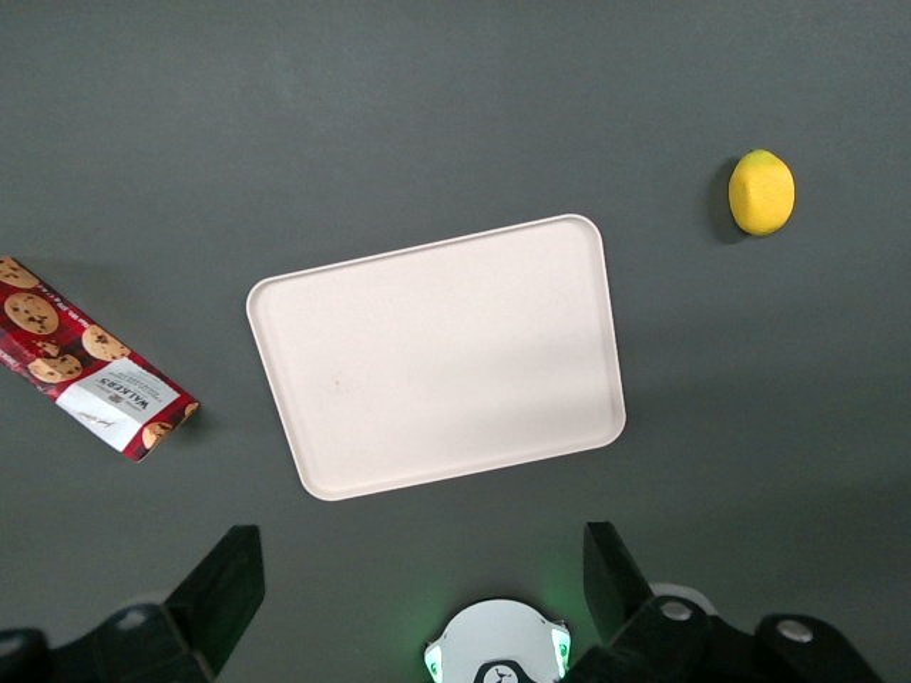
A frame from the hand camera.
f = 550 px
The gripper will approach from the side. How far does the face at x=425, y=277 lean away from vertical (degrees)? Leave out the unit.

90

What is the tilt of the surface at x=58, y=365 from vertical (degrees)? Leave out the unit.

14

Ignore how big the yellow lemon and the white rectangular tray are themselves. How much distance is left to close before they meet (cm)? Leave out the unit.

12.7

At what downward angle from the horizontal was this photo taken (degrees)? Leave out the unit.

77

